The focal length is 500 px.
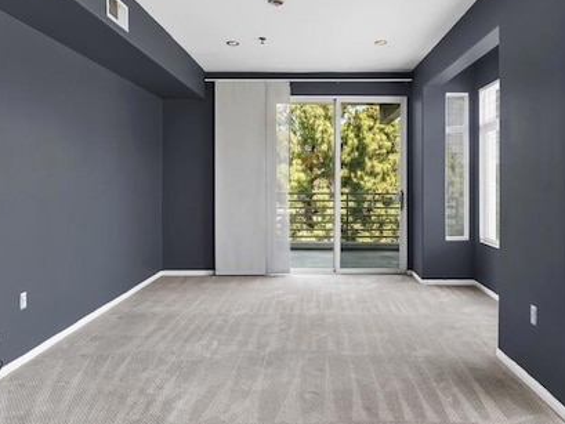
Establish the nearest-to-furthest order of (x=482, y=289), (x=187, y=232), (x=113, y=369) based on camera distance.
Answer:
(x=113, y=369), (x=482, y=289), (x=187, y=232)

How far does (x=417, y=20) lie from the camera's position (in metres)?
4.15

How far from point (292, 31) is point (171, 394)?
3185 mm

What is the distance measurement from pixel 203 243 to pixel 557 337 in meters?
4.74

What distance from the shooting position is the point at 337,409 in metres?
2.72

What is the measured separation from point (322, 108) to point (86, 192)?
3271 mm

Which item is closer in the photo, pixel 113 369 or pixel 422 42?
pixel 113 369

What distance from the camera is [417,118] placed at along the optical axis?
593 centimetres

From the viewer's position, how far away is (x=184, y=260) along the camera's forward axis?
6.63 metres

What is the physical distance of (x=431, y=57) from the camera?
204 inches

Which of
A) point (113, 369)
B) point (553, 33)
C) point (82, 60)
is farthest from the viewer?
point (82, 60)

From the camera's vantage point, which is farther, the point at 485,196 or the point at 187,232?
the point at 187,232

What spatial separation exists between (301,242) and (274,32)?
10.5 feet

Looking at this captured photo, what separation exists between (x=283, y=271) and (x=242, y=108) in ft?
7.06

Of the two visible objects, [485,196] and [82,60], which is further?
[485,196]

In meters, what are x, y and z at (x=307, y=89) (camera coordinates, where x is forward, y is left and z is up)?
(6.41, -0.33, 1.59)

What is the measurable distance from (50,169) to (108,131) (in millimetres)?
1111

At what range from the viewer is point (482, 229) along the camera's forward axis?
18.0ft

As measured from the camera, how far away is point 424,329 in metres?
4.09

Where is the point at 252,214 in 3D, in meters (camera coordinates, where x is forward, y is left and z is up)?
(6.45, 0.38, -0.03)

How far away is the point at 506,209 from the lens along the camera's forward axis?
10.5 ft

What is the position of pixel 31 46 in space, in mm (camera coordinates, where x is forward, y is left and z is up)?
(3507, 1708, 1135)

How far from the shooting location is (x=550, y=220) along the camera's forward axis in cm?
260
